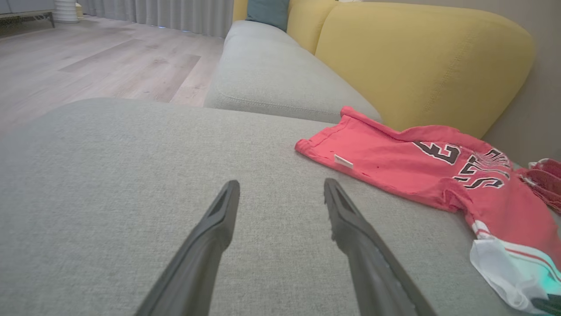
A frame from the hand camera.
Is a yellow sofa backrest in the frame? (Y/N)
=> Y
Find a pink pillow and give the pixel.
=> pink pillow not visible
